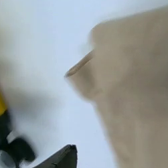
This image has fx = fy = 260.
Input: If you measured from the camera, would the wheel at pixel [13, 152] or the point at [85, 71] be closer?
Output: the point at [85, 71]
Input: Now determine: the point at [28, 88] or the point at [83, 47], which is farther from the camera?
Output: the point at [28, 88]
Input: Range to the point at [141, 31]?
Output: 215 mm
Input: Which sits closer to the camera, the point at [28, 53] or the point at [125, 144], in this frame?
Output: the point at [125, 144]
